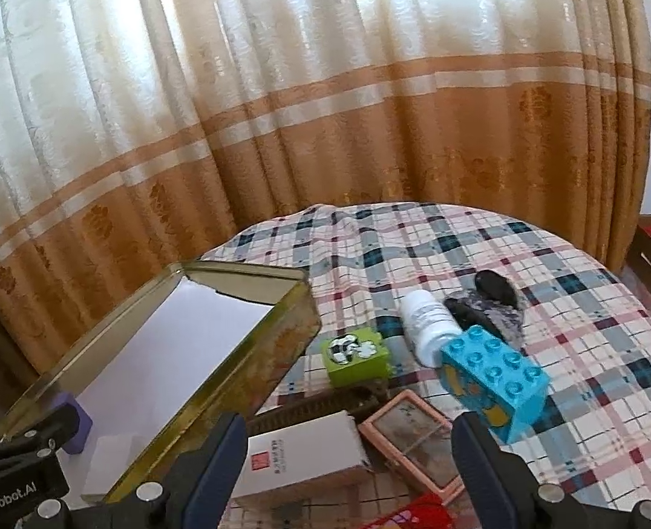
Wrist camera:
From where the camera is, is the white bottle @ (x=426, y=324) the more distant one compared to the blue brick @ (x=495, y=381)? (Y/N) Y
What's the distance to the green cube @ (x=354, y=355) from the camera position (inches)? 9.3 inches, roughly.
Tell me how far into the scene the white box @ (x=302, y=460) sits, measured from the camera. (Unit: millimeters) It's 181 millimeters away.
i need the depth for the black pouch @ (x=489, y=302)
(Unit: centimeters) Roughly 24.9 centimeters from the viewpoint.
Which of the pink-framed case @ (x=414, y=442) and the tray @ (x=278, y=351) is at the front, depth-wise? The pink-framed case.
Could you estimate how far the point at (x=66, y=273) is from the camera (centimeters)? Maybe 75.0 centimeters.
